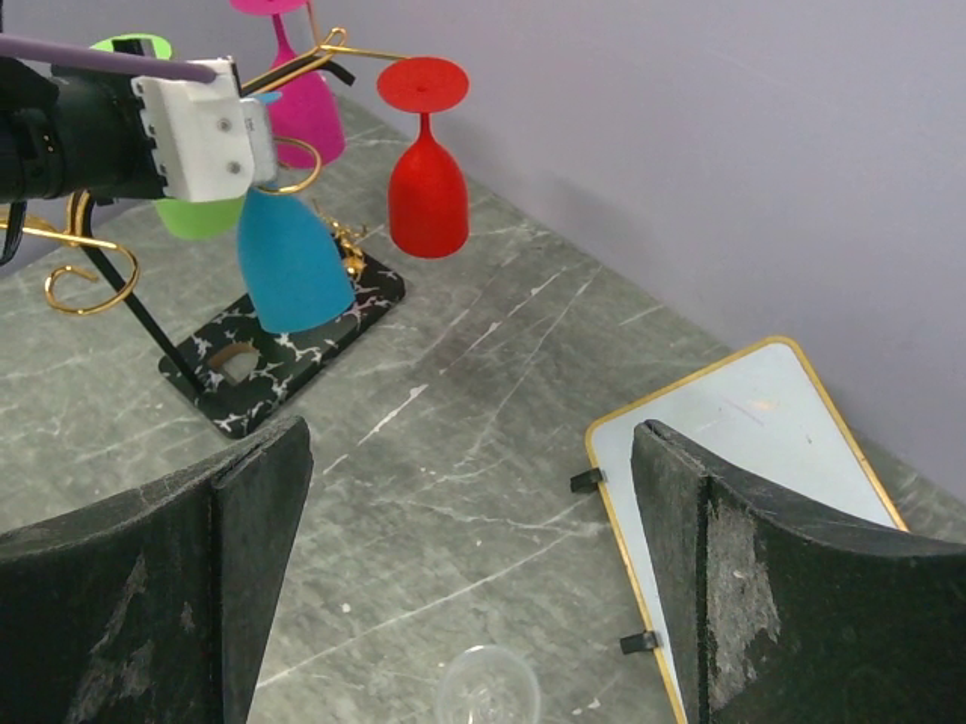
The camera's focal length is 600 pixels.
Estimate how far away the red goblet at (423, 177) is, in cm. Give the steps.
Real span: about 17.9 cm
Edges: (423, 58), (423, 257)
Apparent span = 257 - 58 = 199 px
Depth = focal length * real span / apparent span = 600 * 17.9 / 199 = 54.0 cm
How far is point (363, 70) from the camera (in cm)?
86.2
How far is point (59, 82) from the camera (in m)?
0.294
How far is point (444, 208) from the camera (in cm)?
55.5
